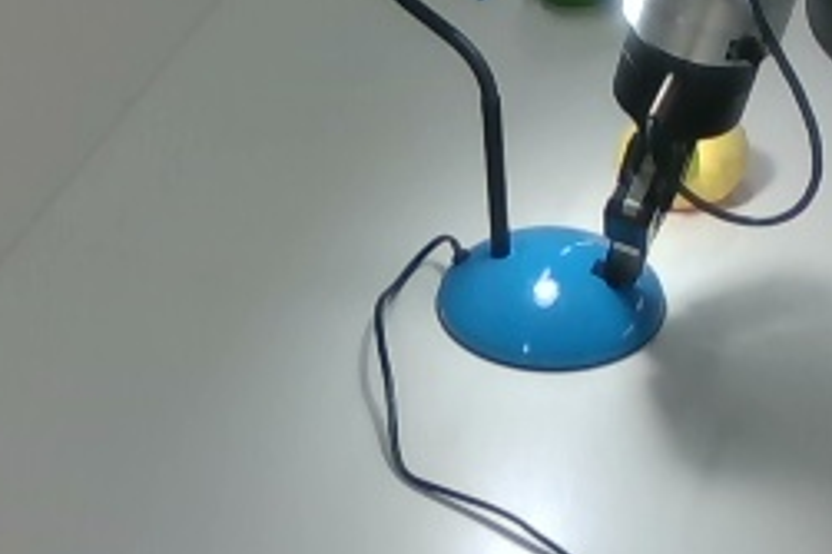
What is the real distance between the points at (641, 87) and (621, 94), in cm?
1.8
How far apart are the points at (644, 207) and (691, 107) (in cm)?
6.2
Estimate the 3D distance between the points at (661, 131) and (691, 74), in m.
0.04
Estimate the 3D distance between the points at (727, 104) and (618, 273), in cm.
14.9
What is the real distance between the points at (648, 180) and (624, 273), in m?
0.10
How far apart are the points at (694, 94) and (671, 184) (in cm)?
7.5
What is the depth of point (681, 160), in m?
1.12
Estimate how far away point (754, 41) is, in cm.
104.2
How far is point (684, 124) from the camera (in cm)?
108.4
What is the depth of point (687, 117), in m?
1.08
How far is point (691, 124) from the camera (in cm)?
108.5
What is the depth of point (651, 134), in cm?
109.4
